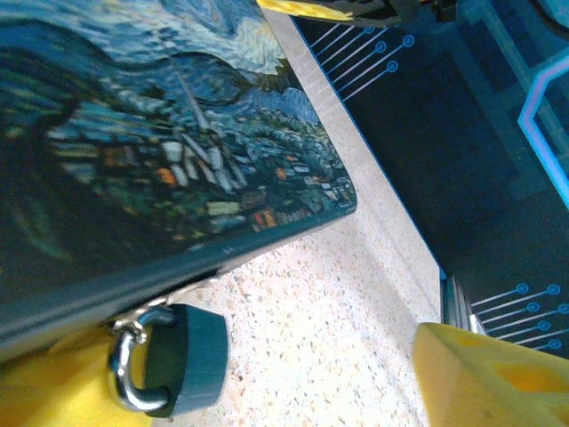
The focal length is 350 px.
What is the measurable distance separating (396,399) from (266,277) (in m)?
0.138

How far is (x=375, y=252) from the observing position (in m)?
0.344

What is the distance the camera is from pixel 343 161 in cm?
40.7

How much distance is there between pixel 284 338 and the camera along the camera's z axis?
0.174m

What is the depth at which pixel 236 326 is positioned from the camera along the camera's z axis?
0.151 m

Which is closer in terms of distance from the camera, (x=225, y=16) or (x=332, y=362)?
(x=225, y=16)

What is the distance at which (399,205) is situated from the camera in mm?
538

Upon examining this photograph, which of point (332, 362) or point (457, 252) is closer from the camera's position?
point (332, 362)

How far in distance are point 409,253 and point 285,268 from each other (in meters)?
0.296

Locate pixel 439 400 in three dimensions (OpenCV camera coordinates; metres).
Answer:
(0.036, 0.043, 0.079)

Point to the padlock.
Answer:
(182, 360)

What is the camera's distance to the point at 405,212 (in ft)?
1.805

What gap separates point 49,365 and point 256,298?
0.360 ft

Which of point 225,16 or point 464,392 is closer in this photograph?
point 464,392

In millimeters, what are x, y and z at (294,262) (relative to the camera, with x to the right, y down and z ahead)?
(6, 31, 214)

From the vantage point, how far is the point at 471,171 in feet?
1.839

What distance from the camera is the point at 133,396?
0.065 metres

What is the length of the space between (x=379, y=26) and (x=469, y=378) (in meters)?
0.144
